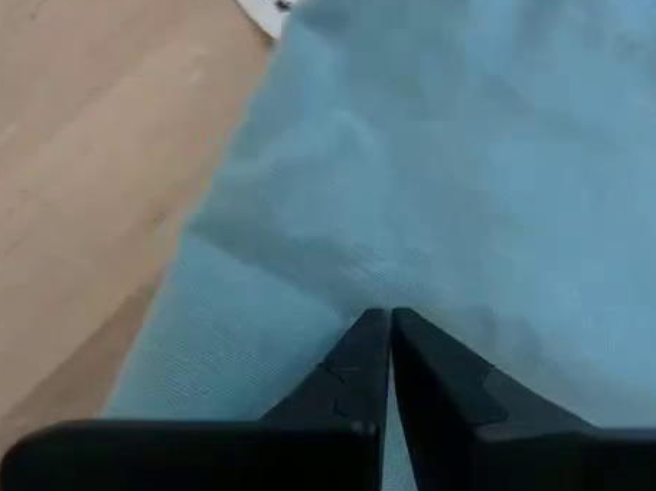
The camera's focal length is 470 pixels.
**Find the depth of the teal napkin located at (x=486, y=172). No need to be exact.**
13 cm

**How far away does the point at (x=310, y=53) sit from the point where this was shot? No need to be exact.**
13 cm

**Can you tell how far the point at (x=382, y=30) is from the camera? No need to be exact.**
13 cm

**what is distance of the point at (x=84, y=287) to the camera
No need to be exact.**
11 cm

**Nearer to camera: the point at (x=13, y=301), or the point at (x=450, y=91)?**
the point at (x=13, y=301)

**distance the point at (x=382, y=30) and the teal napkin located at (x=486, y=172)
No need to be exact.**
5 cm

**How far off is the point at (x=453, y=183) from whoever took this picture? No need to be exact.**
13 cm

